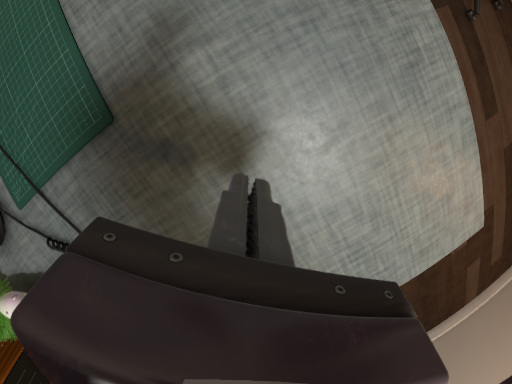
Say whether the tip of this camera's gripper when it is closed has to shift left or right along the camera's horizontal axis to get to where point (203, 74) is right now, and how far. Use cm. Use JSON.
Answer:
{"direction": "left", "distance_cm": 4.0}

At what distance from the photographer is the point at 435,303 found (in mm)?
1373

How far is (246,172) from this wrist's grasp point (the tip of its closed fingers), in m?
0.055

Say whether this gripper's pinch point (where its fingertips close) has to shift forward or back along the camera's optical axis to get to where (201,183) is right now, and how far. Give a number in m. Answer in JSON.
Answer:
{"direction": "forward", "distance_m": 0.054}

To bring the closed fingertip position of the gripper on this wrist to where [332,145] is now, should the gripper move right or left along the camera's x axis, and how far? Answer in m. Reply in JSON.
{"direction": "right", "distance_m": 0.079}

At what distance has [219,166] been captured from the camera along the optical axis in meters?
0.234

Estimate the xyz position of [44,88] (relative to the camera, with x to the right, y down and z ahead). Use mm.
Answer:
(-232, -114, 191)

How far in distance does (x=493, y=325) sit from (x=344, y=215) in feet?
7.266

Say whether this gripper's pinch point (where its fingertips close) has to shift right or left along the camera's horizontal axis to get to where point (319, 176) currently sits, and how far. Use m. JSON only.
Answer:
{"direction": "right", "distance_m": 0.068}

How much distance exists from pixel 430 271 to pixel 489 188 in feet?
2.088

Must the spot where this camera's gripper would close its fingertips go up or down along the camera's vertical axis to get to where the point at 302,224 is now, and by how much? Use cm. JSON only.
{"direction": "down", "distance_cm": 3.5}

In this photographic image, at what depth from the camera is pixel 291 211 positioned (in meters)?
0.254

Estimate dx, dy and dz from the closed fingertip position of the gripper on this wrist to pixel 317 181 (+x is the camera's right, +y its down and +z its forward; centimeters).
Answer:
(6.7, -1.0, 5.7)

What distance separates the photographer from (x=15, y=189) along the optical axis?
0.757ft

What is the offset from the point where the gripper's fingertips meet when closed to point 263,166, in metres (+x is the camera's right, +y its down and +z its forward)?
(0.013, -0.023, 0.050)

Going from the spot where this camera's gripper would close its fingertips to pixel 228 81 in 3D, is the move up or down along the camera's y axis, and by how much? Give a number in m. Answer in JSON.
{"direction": "up", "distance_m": 0.097}

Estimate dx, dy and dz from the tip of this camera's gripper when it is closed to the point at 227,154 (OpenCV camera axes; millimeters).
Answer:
(-20, -34, 45)

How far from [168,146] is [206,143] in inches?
1.46

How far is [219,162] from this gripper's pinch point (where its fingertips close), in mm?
61

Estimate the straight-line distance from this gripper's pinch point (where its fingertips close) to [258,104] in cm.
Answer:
8.3
